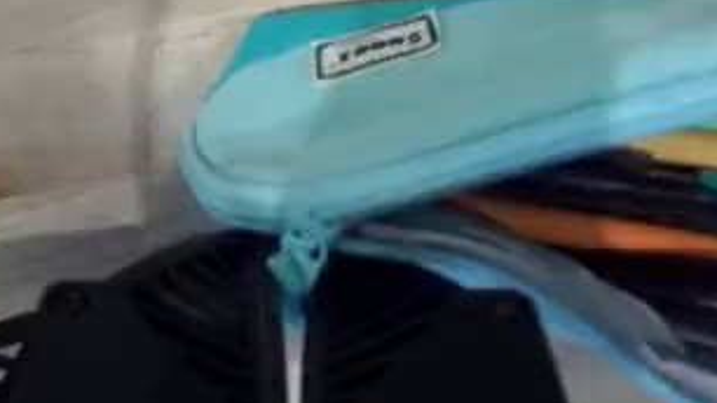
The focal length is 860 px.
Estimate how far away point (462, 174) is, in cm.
20.7
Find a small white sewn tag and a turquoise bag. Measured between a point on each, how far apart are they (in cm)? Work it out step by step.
Small white sewn tag: pixel (399, 41), depth ≈ 22.2 cm
Turquoise bag: pixel (390, 101), depth ≈ 21.1 cm
Offset across the image ≈ 1.7 cm
Depth offset = 22.2 - 21.1 = 1.1 cm
Total distance = √(offset across the image² + depth offset²) = √(1.7² + 1.1²) = 2.0 cm
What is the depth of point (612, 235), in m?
0.235
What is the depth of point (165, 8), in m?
0.273
